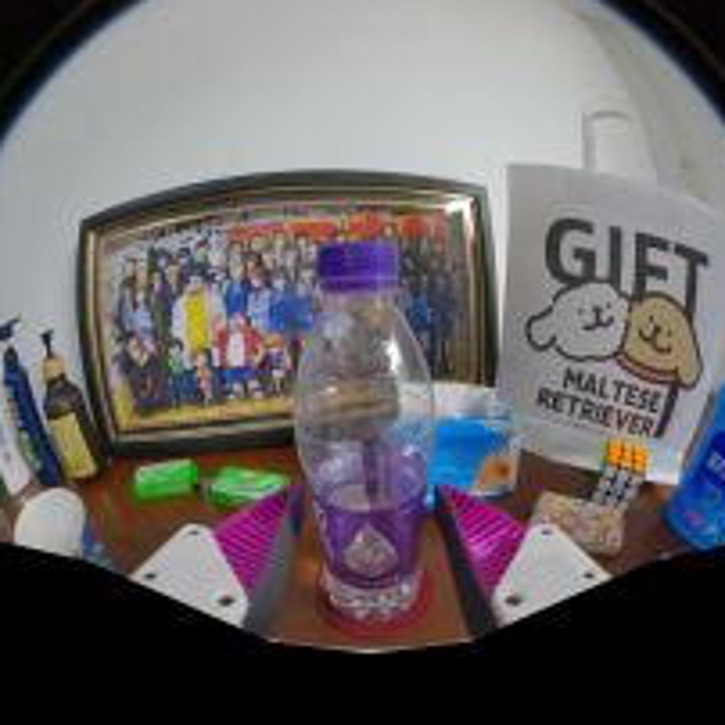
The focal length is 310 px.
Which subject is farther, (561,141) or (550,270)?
(561,141)

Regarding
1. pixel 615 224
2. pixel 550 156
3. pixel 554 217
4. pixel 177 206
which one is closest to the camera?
pixel 615 224

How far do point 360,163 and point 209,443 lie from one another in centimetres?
45.7

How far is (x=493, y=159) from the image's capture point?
47.6cm

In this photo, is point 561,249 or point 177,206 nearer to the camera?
point 561,249

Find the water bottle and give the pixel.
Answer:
[364, 443]

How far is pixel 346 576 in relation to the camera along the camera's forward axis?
13.9 cm

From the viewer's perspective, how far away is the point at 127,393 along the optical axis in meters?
0.333

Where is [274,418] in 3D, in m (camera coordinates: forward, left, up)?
(0.385, 0.112, -0.070)

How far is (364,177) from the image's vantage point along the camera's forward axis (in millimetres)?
352

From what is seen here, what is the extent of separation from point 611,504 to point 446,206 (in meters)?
0.438

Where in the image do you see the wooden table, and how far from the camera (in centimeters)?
(450, 626), 15.5 centimeters

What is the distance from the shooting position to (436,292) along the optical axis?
1.382 feet

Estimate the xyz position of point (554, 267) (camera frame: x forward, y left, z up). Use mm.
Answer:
(274, -201, 101)

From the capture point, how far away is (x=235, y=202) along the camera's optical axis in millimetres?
334

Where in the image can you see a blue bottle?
[723,454]

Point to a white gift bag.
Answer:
(615, 310)

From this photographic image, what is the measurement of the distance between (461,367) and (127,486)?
0.494m

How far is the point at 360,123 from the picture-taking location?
1.292 ft

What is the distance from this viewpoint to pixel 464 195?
0.391 meters

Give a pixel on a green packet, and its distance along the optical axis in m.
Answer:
(249, 486), 0.283 m

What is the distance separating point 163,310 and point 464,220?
1.413 feet

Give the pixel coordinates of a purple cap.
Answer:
(357, 270)
